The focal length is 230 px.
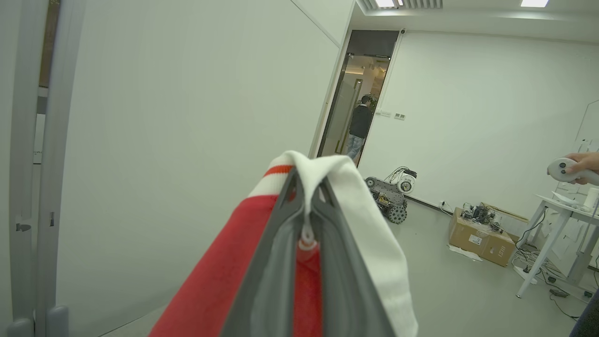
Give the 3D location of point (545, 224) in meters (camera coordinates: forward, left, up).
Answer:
(2.563, -2.922, -0.770)

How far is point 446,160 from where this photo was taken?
3.350 m

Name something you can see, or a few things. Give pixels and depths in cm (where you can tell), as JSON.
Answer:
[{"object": "doorway", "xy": [342, 111], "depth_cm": 432.1}, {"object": "garment", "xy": [210, 281]}, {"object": "controller", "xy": [555, 170]}]

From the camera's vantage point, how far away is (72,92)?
0.441 meters

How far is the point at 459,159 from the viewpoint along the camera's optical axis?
3.263m

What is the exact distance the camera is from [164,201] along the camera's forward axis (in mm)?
677

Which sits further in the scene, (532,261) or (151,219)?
(532,261)

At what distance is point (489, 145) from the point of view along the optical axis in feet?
10.094

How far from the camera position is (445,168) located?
3.355m

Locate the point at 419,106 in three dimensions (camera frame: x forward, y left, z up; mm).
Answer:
(3550, -1866, 858)

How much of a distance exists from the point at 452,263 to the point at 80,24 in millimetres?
2536

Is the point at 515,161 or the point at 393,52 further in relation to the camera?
the point at 393,52

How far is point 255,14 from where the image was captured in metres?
0.728

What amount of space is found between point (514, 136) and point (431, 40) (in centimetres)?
181.2

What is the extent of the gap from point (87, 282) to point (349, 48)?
14.802 ft

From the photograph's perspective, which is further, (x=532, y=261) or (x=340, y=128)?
(x=340, y=128)

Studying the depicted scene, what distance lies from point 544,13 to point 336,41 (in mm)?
3069

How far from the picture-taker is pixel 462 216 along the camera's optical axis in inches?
98.12
